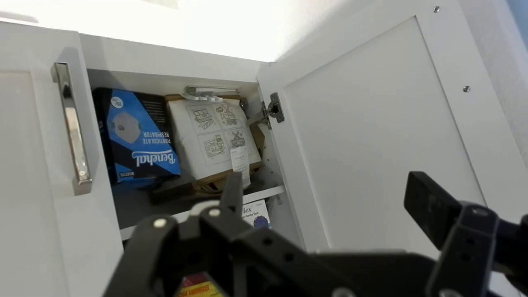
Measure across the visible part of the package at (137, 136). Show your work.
Actual size ≈ 17.2 cm
Edge pixels: (128, 91), (146, 181)
Size in the image = √((146 − 128)² + (181 − 91)²) = 92 px
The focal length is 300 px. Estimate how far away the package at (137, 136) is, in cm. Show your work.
Distance from the camera = focal length × actual size / size in the image = 300 × 17.2 / 92 = 56.1 cm
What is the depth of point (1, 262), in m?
0.304
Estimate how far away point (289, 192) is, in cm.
64.4
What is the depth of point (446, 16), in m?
0.441
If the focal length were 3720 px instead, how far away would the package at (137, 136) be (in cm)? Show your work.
Distance from the camera = focal length × actual size / size in the image = 3720 × 17.2 / 92 = 695.5 cm
